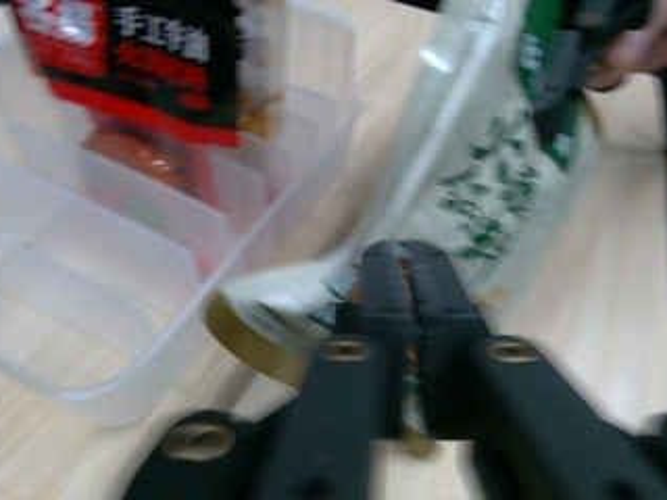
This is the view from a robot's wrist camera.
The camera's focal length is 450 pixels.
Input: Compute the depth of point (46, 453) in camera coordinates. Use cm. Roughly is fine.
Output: The range from the camera to point (46, 453) is 19 cm.
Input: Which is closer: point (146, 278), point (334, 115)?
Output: When point (146, 278) and point (334, 115) are compared by distance to the camera, the closer is point (146, 278).
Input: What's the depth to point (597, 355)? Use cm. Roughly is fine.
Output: The estimated depth of point (597, 355) from the camera is 23 cm.
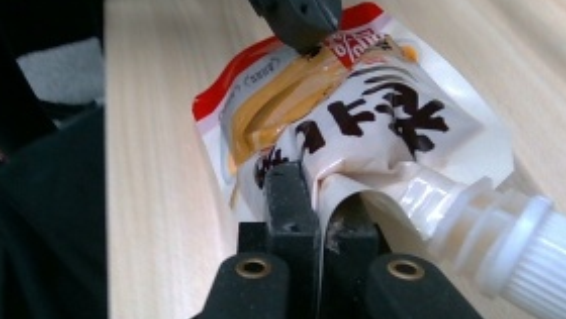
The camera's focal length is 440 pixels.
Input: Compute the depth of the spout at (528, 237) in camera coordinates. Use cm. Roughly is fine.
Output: The range from the camera to the spout at (528, 237) is 8 cm.
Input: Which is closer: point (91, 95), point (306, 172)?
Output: When point (91, 95) and point (306, 172) are compared by distance to the camera, the closer is point (306, 172).
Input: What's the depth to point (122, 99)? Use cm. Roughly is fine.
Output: The estimated depth of point (122, 99) from the camera is 24 cm.
